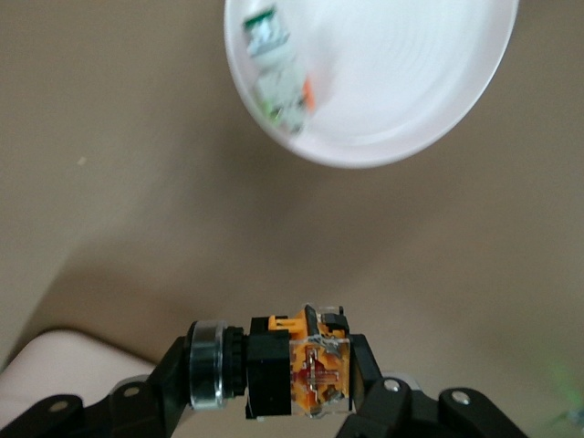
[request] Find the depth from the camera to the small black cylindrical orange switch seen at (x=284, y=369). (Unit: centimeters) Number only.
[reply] 13.9
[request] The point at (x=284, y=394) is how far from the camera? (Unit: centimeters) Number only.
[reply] 14.0
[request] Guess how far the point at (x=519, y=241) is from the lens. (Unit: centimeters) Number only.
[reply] 34.6
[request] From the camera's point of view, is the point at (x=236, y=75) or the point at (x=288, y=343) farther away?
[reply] point at (x=236, y=75)
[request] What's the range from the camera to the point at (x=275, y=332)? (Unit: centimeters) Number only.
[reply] 14.6
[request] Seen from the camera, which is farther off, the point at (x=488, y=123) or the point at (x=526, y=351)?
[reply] point at (x=526, y=351)
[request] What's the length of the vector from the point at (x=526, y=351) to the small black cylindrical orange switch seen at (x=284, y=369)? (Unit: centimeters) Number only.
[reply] 43.6
